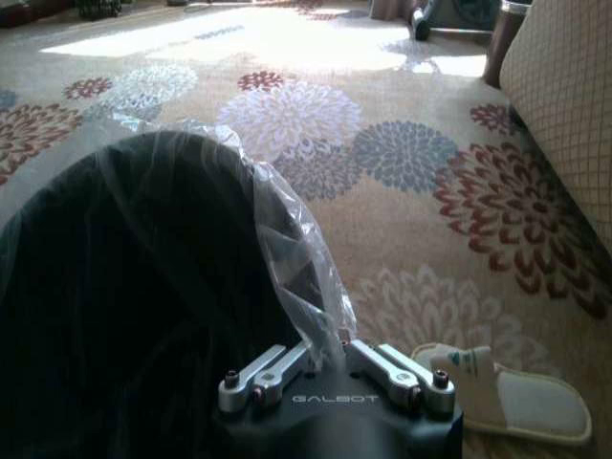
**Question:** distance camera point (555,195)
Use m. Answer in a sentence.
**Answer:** The camera is separated from point (555,195) by 0.886 m.

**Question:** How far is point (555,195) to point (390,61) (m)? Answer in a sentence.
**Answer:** The distance separating point (555,195) and point (390,61) is roughly 0.980 m.

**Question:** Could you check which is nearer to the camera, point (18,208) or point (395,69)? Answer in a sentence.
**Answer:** Between point (395,69) and point (18,208), the nearer to the camera turns out to be point (18,208).

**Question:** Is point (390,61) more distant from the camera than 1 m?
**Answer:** Yes.

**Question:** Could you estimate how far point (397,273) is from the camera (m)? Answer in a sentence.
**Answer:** Measured from the camera, point (397,273) is 0.717 m away.

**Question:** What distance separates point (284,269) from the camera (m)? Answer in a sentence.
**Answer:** Point (284,269) appears at a camera distance of 0.180 m.

